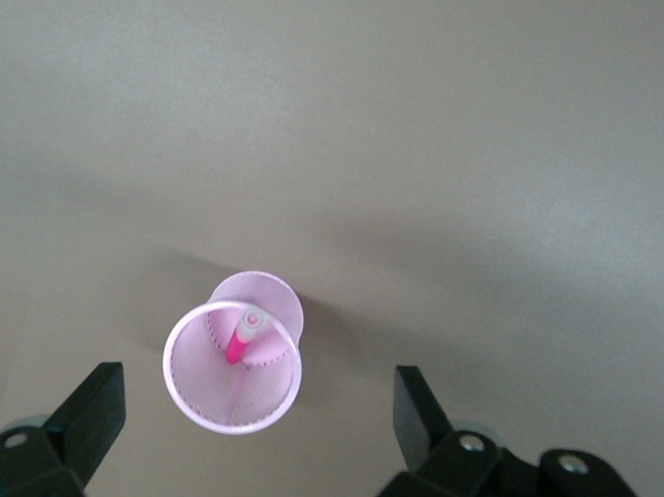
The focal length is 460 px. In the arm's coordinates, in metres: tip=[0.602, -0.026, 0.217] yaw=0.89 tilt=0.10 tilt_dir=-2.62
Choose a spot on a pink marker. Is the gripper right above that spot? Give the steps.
Pink marker: pixel (239, 336)
Where the gripper would land: (301, 280)
Offset right in the picture ≈ -0.033 m
Offset up in the picture ≈ -0.019 m
Picture right, in the arm's axes = (cos(yaw), sin(yaw)) = (cos(0.89), sin(0.89)) = (0.629, 0.777)
Picture up, in the arm's axes = (-sin(yaw), cos(yaw)) = (-0.777, 0.629)
Move = offset right × picture right + offset up × picture up = -0.033 × (0.629, 0.777) + (-0.019) × (-0.777, 0.629) = (-0.006, -0.038) m
Goal = tip + move = (0.602, -0.026) + (-0.006, -0.038) = (0.596, -0.064) m
Distance to move = √((-0.006)² + (-0.038)²) = 0.038 m
Lined up (within 0.02 m)? 0.038 ≥ 0.02, so no
